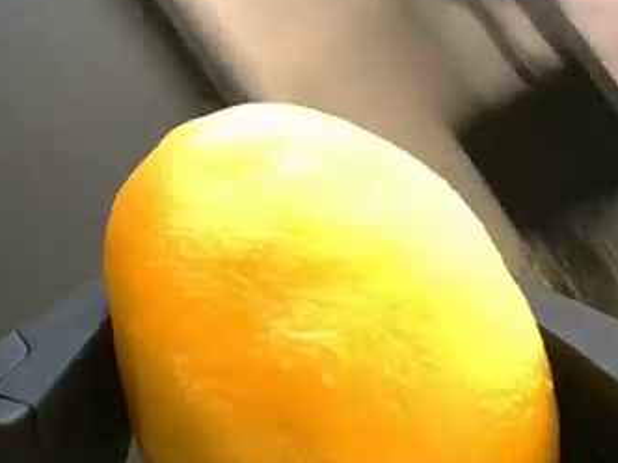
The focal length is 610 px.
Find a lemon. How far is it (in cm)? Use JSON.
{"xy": [330, 326], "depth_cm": 6.5}
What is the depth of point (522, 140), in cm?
243.3
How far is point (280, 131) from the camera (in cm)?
8.2
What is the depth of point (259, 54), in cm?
198.1
